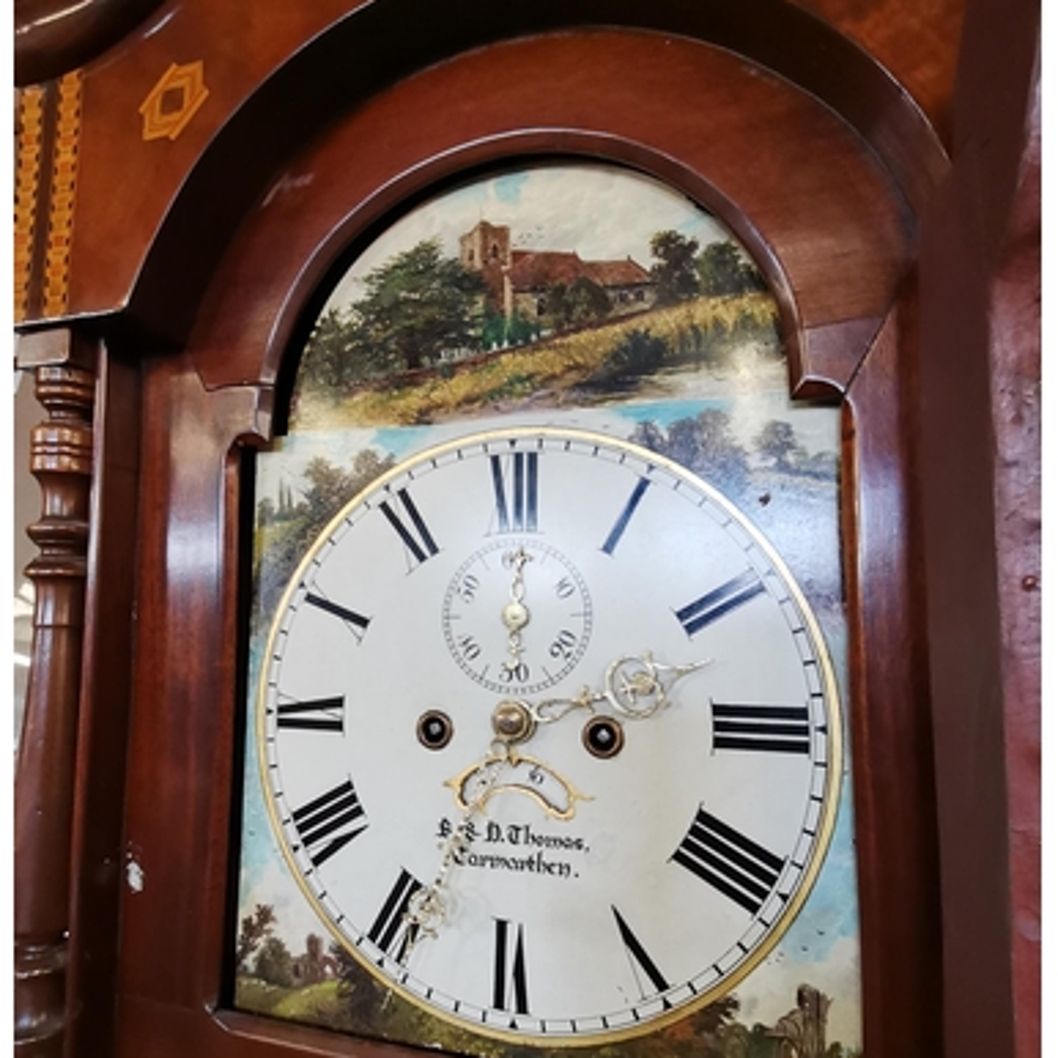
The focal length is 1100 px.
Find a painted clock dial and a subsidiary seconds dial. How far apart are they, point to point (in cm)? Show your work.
Painted clock dial: at (552, 656), depth ~ 55.7 cm
Subsidiary seconds dial: at (516, 615), depth ~ 55.9 cm
Gap across the image ~ 2.7 cm
Depth gap = 55.9 - 55.7 = 0.2 cm
Distance = sqrt(gap across the image**2 + depth gap**2) = sqrt(2.7**2 + 0.2**2) = 2.7 cm
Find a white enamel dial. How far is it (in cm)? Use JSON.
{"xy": [560, 757], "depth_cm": 55.2}
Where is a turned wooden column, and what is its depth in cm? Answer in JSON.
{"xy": [47, 752], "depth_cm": 60.6}
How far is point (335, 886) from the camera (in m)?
0.581
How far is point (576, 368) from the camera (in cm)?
57.3
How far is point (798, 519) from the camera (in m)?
0.530
